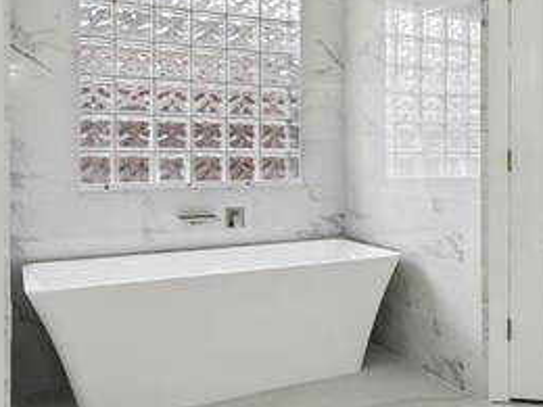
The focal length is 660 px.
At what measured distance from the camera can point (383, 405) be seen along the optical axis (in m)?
2.99

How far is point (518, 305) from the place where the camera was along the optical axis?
2859 millimetres

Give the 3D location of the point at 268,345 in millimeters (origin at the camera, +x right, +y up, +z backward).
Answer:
(4, -664, -3207)

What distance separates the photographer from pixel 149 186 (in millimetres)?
3747

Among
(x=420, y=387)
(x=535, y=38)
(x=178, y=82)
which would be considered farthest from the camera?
(x=178, y=82)

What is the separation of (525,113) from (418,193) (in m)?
0.82

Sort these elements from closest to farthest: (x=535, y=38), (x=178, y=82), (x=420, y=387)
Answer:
(x=535, y=38) < (x=420, y=387) < (x=178, y=82)

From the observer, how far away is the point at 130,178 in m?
3.74

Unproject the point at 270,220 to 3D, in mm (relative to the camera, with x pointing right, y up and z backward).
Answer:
(14, -94, -4012)

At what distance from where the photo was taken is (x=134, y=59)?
3705 millimetres

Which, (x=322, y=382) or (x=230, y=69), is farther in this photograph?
(x=230, y=69)

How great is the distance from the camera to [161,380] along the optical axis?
3.03 m

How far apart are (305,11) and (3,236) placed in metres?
2.53

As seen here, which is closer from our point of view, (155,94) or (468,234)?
(468,234)

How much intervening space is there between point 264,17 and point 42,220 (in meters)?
1.66

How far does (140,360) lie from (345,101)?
2.01 m

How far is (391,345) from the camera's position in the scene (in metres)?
3.75

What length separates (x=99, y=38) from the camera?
3631 mm

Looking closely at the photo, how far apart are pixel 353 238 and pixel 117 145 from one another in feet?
4.82

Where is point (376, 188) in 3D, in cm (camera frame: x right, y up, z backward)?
(63, 9, -382)

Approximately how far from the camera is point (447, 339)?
10.6ft

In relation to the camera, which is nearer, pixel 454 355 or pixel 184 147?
pixel 454 355

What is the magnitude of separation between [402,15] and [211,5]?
1.10m
